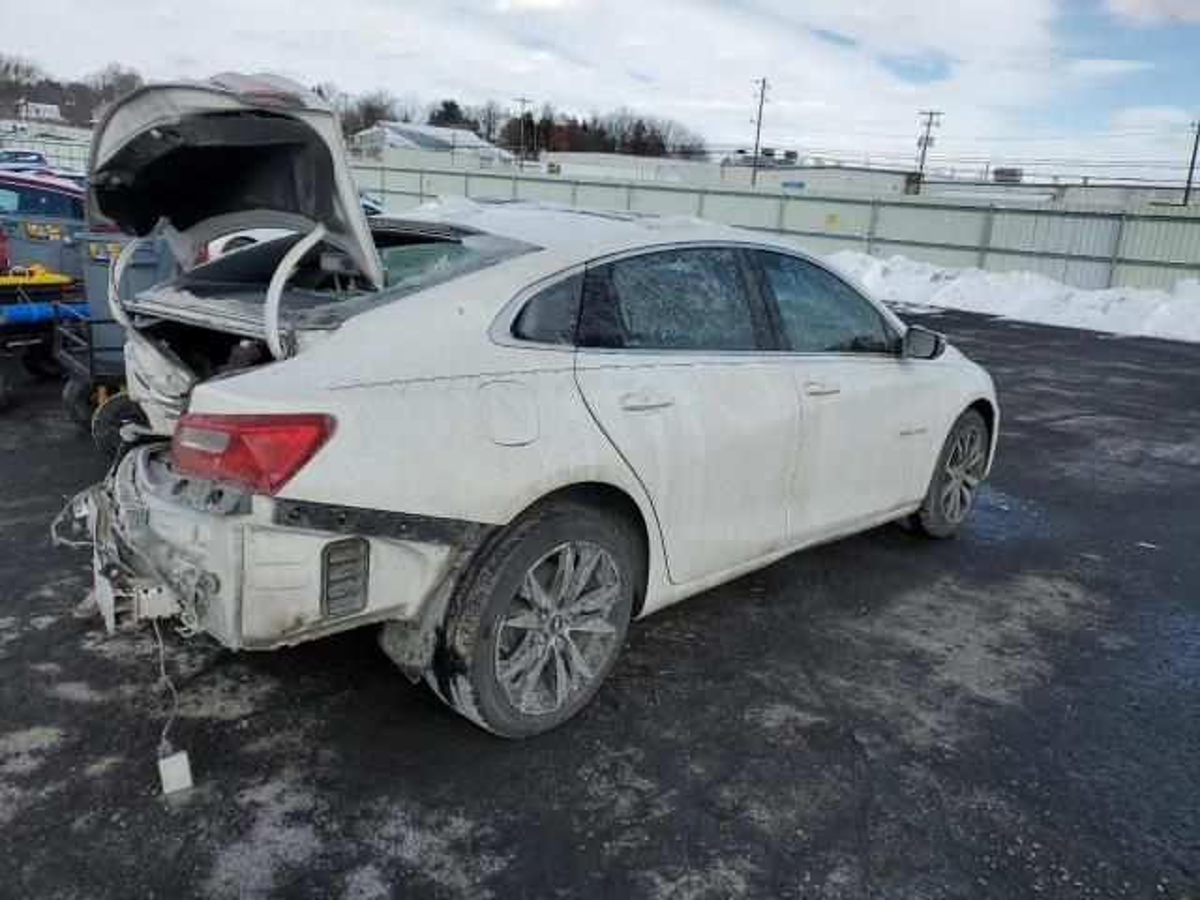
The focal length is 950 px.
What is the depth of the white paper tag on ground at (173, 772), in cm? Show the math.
Endpoints: (171, 752), (180, 792)
Actual size ≈ 11.7 cm
Size in pixels = √((180 − 171)² + (792 − 752)²) = 41 px
Depth = focal length × actual size ÷ size in pixels = 950 × 11.7 ÷ 41 = 271.1 cm
